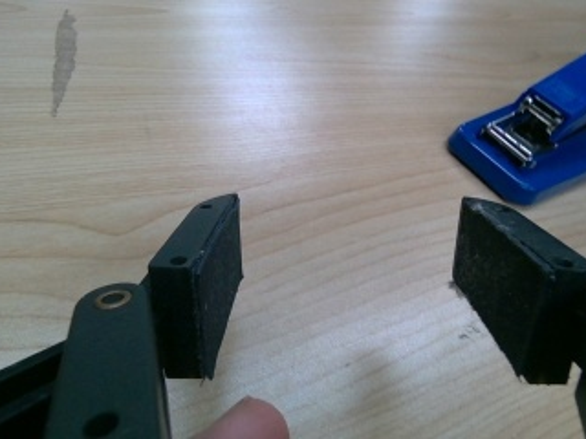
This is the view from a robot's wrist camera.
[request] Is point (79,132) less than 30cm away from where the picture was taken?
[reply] yep
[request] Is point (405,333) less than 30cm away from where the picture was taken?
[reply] yep
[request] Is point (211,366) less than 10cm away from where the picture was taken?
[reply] yep
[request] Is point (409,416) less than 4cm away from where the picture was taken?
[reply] nope
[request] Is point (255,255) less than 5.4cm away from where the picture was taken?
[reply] nope
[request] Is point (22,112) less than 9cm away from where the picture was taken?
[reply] nope
